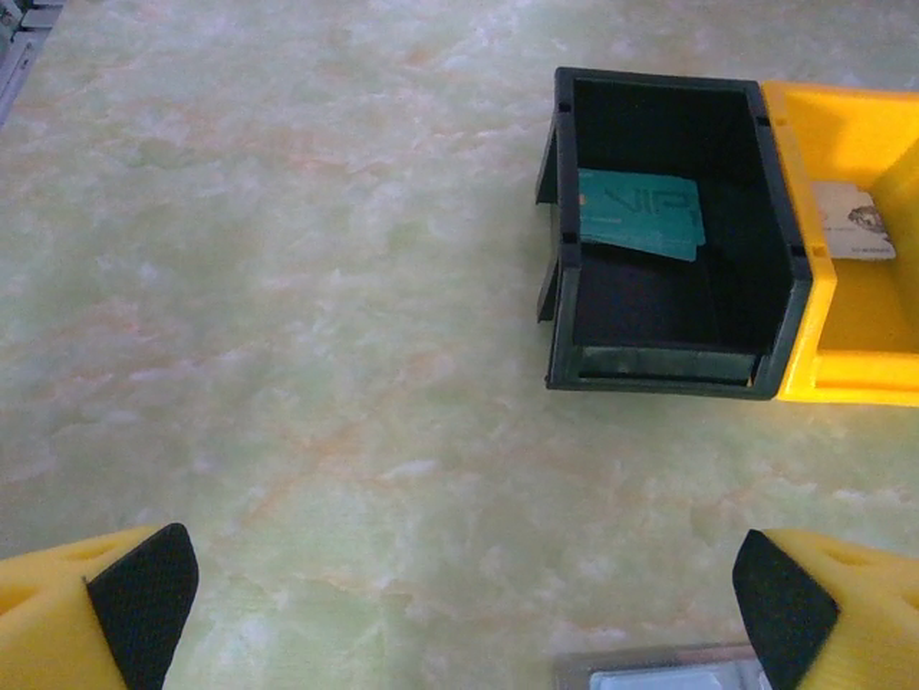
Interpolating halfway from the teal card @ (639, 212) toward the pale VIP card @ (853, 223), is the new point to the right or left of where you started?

Right.

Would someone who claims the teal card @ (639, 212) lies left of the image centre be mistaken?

Yes.

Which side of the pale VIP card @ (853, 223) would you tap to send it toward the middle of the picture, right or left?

Right.

